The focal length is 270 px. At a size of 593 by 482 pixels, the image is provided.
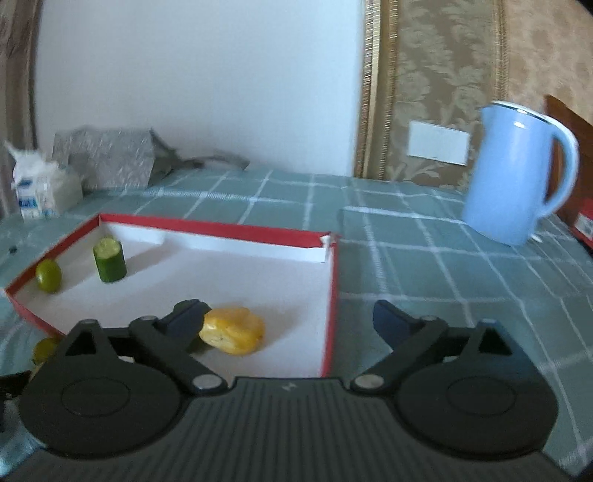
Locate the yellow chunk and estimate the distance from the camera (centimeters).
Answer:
[232, 329], 18.2 centimeters

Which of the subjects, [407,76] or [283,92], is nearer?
[407,76]

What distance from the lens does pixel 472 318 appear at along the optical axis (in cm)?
22.7

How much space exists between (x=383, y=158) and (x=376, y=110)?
12.0 cm

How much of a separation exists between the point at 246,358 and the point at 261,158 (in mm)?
647

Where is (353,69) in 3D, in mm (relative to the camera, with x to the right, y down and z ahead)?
(171, -437, 621)

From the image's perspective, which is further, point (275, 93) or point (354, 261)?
point (275, 93)

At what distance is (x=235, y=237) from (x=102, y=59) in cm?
87.0

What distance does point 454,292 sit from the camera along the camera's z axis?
0.868 ft

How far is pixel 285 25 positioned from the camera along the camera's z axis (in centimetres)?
57.8

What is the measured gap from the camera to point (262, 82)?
0.660 meters

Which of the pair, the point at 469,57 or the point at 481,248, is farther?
the point at 469,57

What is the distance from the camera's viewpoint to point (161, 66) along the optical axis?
0.644 meters

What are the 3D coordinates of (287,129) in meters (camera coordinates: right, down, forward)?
(-0.003, -0.289, 0.715)

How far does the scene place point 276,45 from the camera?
0.609 metres

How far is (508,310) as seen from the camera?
23.1 centimetres

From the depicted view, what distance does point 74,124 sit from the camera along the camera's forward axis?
0.731m

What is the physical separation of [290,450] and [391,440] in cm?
1.8
